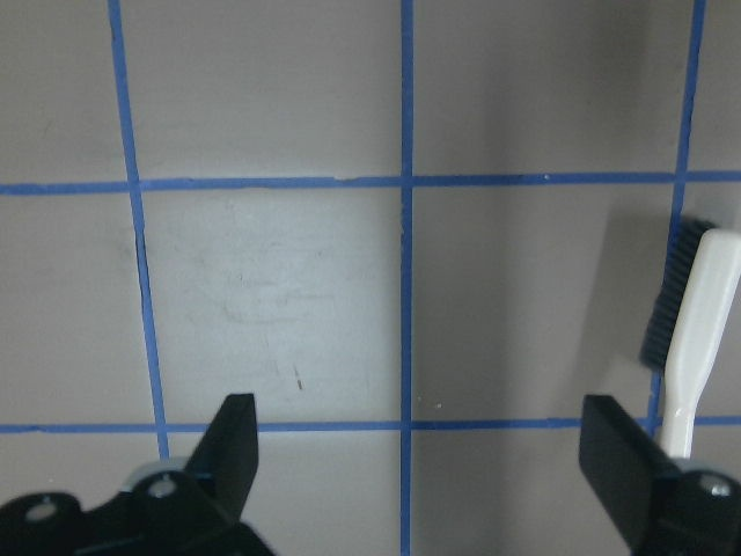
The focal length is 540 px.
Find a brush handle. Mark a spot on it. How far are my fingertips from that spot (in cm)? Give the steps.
Where the fingertips would meet: pixel (419, 407), depth ~ 15.9 cm
Brush handle: pixel (716, 266), depth ~ 43.1 cm
Forward = object depth - fingertip depth = 43.1 - 15.9 = 27.2 cm
Right of the fingertips ~ 25.7 cm
Down from the fingertips ~ -4.6 cm
Total distance = sqrt(forward**2 + right**2 + down**2) = sqrt(27.2**2 + 25.7**2 + (-4.6)**2) = 37.7 cm
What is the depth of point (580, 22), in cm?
44.2
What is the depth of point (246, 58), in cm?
44.8
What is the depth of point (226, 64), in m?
0.449
